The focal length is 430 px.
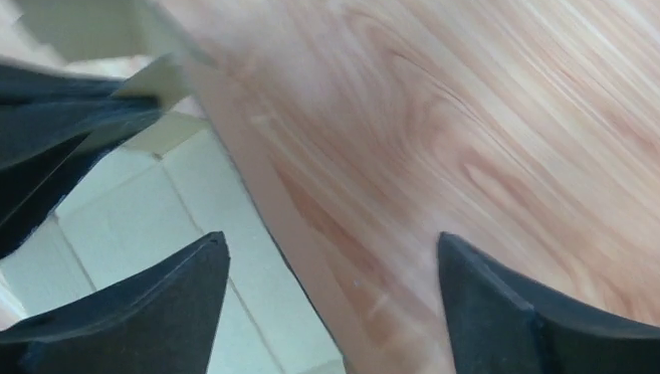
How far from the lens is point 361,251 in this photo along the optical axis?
0.939ft

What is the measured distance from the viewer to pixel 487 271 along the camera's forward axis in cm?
10.3

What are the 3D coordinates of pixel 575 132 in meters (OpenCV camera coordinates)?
(0.152, -0.034, 0.266)

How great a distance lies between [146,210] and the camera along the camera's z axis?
298 mm

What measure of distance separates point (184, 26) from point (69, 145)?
0.173m

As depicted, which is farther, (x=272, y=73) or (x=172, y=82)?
(x=272, y=73)

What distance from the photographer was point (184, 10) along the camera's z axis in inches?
11.19

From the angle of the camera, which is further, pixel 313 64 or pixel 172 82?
pixel 313 64

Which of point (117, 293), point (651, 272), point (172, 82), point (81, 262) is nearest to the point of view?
point (117, 293)

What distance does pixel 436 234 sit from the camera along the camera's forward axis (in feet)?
0.920

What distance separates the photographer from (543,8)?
0.859 feet

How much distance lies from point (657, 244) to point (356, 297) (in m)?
0.193

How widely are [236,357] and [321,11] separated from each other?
24.0 centimetres

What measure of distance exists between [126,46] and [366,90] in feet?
0.475

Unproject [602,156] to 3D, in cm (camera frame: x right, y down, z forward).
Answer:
(16.9, -1.9, 26.6)

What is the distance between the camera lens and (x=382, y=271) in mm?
286

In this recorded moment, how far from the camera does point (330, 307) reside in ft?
0.950

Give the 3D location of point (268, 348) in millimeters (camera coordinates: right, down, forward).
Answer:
(-43, 112, 298)

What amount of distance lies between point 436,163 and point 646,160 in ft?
0.420

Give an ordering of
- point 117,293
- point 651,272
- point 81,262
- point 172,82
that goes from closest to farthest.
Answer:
point 117,293
point 172,82
point 651,272
point 81,262

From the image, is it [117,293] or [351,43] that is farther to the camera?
[351,43]

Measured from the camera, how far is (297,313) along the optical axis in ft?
0.951
